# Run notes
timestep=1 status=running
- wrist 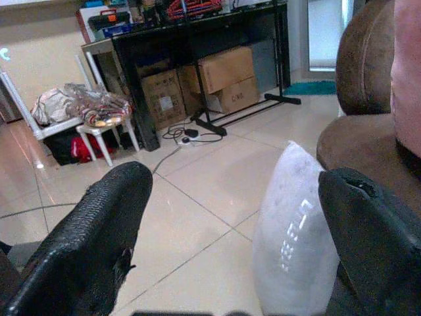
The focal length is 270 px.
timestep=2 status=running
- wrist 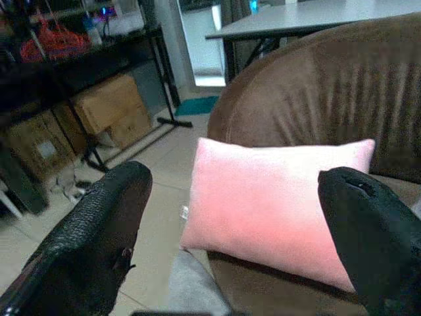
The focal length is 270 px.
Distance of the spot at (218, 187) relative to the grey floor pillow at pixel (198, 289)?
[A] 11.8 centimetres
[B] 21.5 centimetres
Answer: B
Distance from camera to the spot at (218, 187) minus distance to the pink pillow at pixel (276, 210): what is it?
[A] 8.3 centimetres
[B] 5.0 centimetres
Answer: A
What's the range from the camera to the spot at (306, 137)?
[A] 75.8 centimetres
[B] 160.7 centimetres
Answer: A
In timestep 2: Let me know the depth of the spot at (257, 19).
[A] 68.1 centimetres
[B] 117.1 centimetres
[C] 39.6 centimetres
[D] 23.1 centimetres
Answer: B
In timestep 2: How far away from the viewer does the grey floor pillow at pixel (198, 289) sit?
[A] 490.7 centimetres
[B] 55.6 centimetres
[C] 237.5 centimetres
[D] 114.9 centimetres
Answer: B
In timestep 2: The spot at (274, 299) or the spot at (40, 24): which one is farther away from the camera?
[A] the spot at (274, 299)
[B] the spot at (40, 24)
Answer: B
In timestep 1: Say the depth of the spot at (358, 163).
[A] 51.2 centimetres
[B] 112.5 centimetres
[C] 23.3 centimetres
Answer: A
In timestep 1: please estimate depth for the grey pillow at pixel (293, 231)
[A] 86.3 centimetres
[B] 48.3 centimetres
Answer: B
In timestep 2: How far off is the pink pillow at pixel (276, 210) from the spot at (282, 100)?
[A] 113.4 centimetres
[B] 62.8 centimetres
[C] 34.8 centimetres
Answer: C
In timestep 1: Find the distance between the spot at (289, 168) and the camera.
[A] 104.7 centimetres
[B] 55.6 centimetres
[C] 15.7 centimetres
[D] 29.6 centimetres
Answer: B
